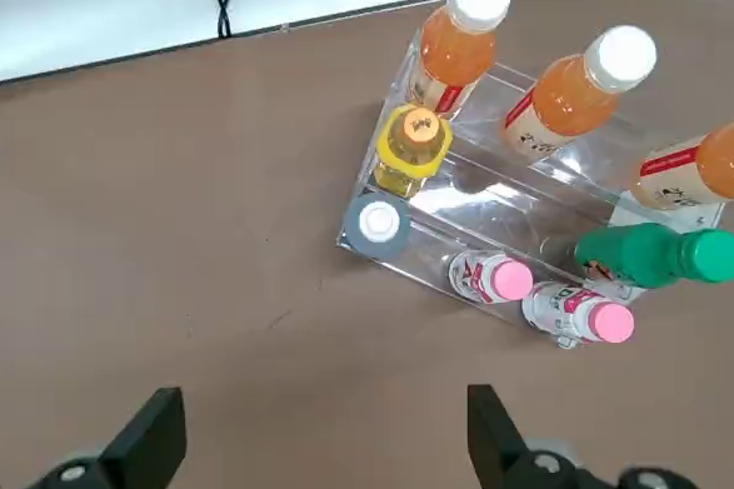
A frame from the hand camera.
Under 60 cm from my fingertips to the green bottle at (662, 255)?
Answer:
Yes
